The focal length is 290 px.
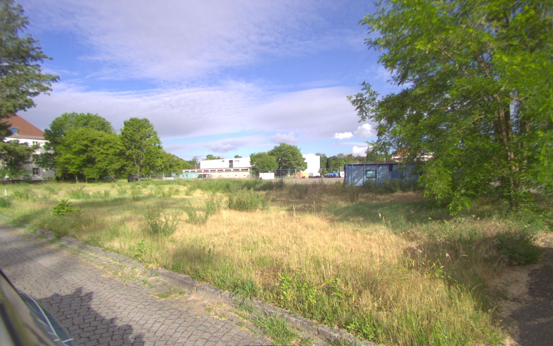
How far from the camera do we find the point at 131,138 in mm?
48231

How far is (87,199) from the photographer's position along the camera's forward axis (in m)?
17.3

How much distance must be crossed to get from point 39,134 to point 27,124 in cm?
366

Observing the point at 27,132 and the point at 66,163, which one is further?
the point at 27,132

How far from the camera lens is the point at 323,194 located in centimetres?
1612

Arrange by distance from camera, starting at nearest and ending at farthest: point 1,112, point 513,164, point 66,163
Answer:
point 513,164
point 1,112
point 66,163

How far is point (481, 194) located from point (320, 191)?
11.0 m

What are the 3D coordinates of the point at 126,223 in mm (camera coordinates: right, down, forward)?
(-4635, 1586, 9171)

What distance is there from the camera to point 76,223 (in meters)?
8.49

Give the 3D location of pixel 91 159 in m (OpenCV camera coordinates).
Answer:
(-34.84, -2.42, 55.48)

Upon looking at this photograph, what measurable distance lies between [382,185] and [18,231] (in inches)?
600

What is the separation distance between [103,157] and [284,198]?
5130cm

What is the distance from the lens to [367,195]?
15.0 m

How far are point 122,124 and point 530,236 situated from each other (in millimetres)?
55165

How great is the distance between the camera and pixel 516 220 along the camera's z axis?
5792 mm

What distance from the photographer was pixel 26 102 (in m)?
43.3

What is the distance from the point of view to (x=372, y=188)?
16169 millimetres

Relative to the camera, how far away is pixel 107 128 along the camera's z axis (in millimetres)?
74732

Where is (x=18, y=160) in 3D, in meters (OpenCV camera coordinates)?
(-42.38, -1.88, 47.95)

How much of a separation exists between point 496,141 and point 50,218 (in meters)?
12.3

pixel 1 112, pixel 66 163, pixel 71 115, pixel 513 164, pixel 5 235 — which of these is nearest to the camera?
pixel 513 164

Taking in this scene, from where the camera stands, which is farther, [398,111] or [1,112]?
[1,112]

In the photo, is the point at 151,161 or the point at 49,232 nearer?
the point at 49,232
